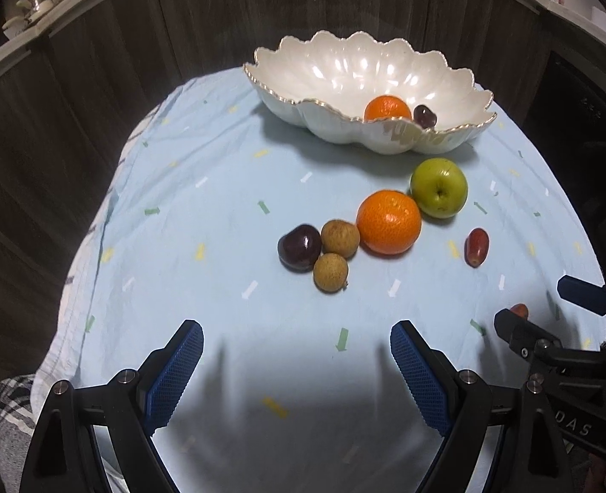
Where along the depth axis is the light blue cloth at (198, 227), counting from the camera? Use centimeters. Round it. 20 cm
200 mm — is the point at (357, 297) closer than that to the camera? Yes
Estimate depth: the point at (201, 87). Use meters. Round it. 0.34 m
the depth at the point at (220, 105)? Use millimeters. 301 mm
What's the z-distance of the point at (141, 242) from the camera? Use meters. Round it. 0.19 m
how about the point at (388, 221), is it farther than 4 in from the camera Yes
